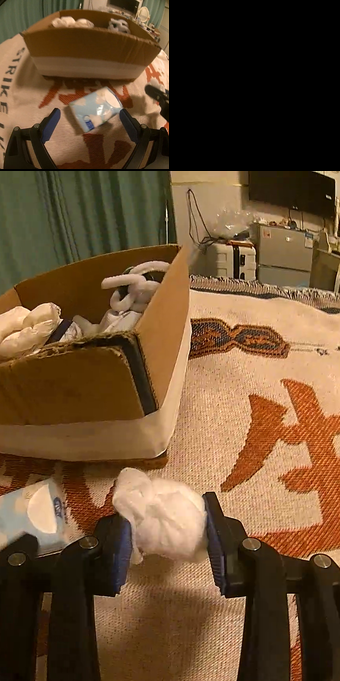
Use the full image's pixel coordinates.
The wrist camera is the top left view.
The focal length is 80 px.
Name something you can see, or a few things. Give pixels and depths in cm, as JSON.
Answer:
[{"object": "tissue pack", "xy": [96, 110], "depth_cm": 11.2}]

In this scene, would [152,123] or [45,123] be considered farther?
[152,123]

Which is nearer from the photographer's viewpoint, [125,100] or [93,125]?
[93,125]

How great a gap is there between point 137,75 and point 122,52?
7.9cm

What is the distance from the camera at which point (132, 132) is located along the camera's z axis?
6.5 centimetres

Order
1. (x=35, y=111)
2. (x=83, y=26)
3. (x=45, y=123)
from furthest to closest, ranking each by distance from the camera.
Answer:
(x=83, y=26)
(x=35, y=111)
(x=45, y=123)

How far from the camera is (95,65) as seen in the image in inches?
4.53

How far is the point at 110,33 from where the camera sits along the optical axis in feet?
0.231

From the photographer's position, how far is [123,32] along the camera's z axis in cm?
16.6

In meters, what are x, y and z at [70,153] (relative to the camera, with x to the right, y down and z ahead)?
(-0.024, 0.108, 0.091)

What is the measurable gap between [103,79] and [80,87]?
51 mm

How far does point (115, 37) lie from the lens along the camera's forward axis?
7.4 cm

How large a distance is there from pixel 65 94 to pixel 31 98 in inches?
2.88

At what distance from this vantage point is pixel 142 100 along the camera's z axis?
0.143 m

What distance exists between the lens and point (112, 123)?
11.9cm

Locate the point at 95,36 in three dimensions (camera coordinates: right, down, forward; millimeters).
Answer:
(12, -52, 75)

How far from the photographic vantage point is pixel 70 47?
0.088 m

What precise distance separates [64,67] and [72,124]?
9.1 centimetres
